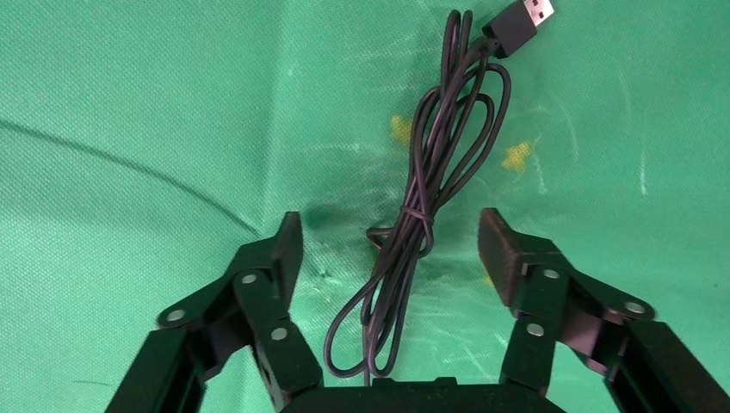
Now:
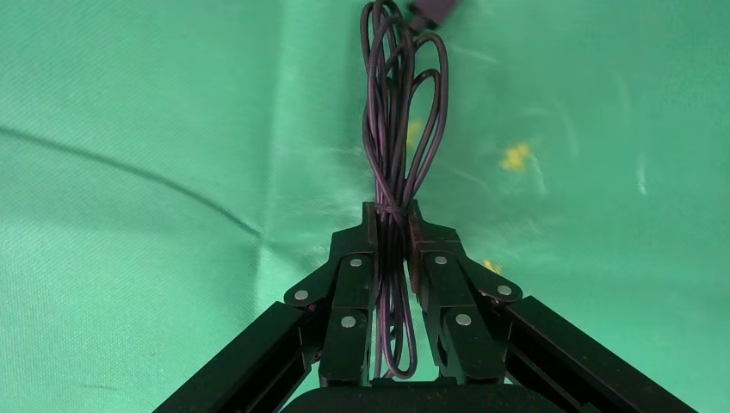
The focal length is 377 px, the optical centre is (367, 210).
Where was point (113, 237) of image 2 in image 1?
[107, 232]
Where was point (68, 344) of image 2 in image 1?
[62, 339]
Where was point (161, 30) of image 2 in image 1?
[157, 22]
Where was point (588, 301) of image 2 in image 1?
hidden
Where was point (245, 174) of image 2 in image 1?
[242, 169]
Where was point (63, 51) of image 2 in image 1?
[57, 42]
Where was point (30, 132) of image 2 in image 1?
[23, 125]
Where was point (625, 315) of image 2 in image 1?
hidden
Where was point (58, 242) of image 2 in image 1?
[51, 236]
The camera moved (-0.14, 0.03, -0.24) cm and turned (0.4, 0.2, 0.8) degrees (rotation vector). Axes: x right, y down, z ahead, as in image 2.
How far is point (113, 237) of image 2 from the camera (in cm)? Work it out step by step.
In image 1: (107, 232)
Lens distortion: small
With the camera's turn undone = (107, 232) rotated by (-0.4, -0.2, -0.8) degrees = (105, 238)
Shift in x = 105 - 113 = -8 px, too small to triangulate
Depth by eye: about 16.3 cm
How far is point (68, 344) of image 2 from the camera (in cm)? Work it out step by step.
In image 1: (62, 339)
Lens distortion: small
With the camera's turn undone = (62, 339) rotated by (-0.4, -0.2, -0.8) degrees = (61, 347)
Shift in x = 61 - 68 = -7 px, too small to triangulate
Depth by eye: about 17.1 cm
